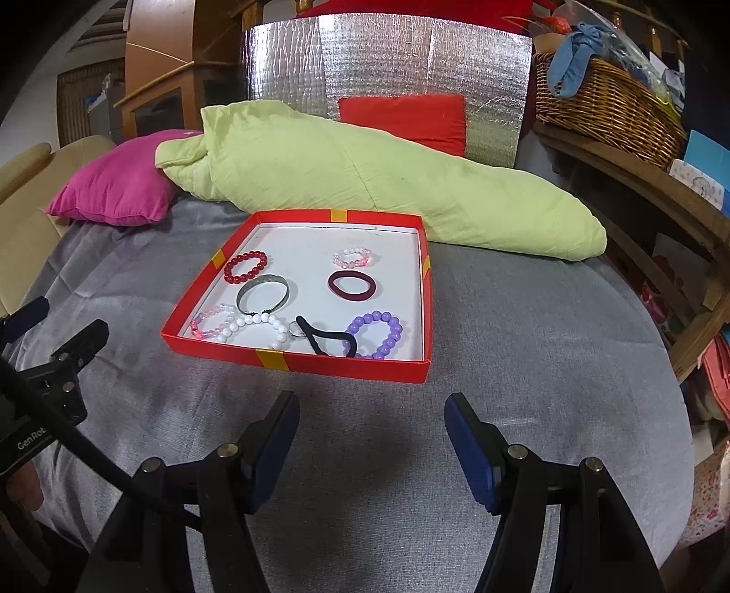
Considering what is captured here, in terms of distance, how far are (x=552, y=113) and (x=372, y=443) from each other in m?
0.827

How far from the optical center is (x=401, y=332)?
26.6 cm

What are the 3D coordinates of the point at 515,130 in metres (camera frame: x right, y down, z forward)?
(0.493, -0.645, 0.688)

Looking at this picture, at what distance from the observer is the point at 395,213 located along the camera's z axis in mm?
396

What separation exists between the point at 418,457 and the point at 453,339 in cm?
12.6

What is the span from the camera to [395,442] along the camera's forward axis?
0.636 feet

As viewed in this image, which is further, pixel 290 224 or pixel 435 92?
pixel 435 92

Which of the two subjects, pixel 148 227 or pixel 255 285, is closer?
pixel 255 285

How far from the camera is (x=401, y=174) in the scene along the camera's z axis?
0.372m

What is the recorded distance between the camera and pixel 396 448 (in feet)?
0.627

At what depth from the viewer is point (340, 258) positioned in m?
0.352

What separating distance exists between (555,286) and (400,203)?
26.3 cm

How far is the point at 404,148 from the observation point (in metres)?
0.382

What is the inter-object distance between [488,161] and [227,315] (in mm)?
939

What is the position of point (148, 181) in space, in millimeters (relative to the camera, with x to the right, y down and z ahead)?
(-462, -292, 392)

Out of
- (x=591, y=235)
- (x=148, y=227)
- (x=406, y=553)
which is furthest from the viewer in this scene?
(x=148, y=227)

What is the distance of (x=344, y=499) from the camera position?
16.3 cm
